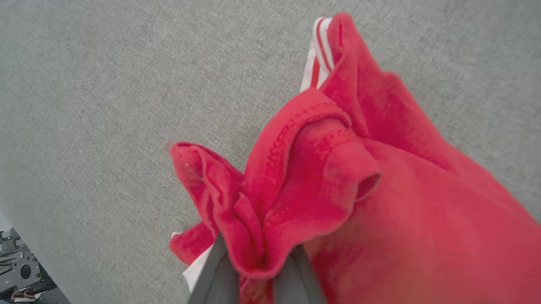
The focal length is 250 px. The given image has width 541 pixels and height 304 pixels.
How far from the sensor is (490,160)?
133 mm

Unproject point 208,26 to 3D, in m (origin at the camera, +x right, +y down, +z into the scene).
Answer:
(-0.043, -0.086, 0.169)

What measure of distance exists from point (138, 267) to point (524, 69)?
0.26m

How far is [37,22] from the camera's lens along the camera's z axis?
0.664 ft

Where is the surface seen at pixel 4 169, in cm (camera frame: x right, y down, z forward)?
(-24.1, 1.5, 20.2)

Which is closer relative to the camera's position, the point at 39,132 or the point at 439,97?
the point at 439,97

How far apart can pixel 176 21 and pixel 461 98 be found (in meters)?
0.18

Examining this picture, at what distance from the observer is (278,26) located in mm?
161

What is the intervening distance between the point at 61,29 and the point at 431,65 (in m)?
0.28

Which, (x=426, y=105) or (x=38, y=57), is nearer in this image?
(x=426, y=105)

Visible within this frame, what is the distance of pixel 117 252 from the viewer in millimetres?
165

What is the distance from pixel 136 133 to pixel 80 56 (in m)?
0.09

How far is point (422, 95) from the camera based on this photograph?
0.14 m

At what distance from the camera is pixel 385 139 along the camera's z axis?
0.12 meters

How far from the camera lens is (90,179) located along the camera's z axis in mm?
173

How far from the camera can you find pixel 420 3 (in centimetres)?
15.3
